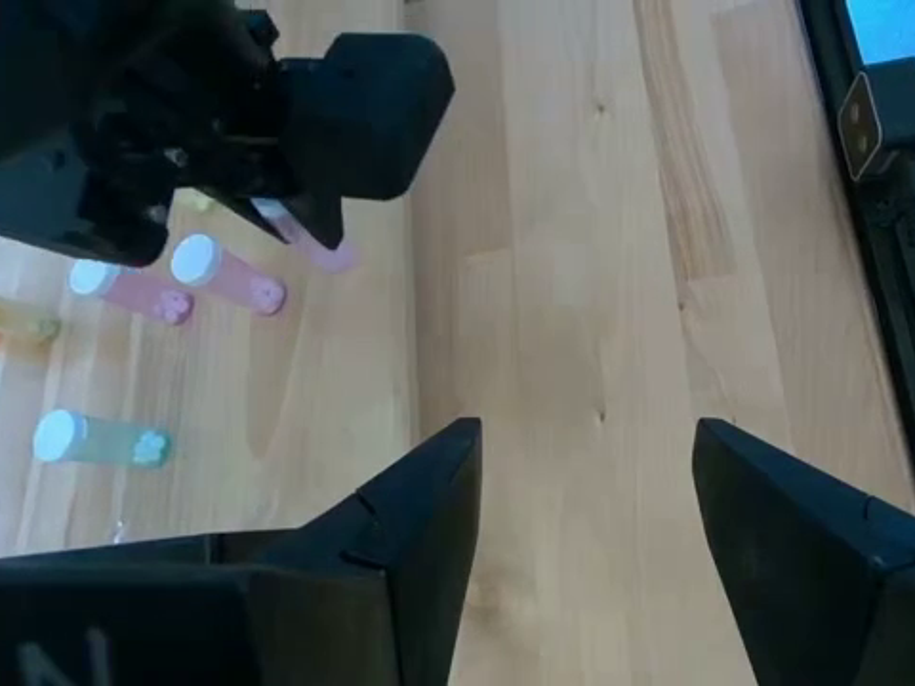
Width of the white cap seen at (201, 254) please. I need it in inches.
Roughly 1.0 inches.
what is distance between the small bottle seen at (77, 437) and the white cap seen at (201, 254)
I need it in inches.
Looks like 4.3 inches.
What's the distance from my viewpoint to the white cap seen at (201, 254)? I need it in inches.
Roughly 12.4 inches.
